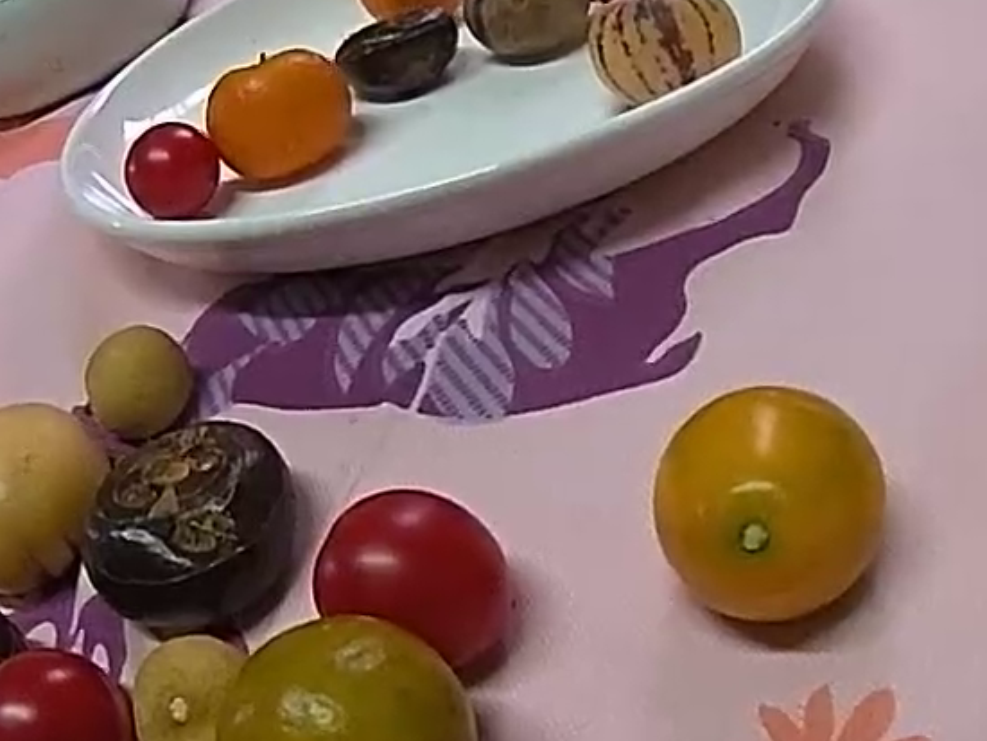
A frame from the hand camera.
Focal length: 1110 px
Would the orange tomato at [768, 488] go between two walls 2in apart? yes
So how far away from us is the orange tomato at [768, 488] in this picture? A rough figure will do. 16cm
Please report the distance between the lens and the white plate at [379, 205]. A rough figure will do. 24cm
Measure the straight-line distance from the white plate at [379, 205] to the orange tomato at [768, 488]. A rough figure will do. 12cm
